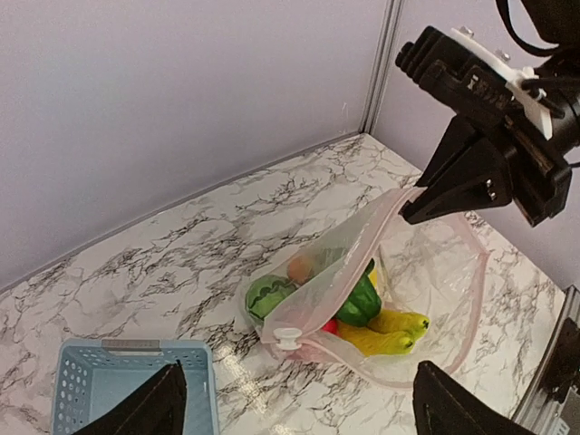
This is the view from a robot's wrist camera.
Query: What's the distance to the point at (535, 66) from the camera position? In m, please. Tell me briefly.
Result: Close to 0.429 metres.
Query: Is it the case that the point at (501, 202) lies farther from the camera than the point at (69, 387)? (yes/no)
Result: no
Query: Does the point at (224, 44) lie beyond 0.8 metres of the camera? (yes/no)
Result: no
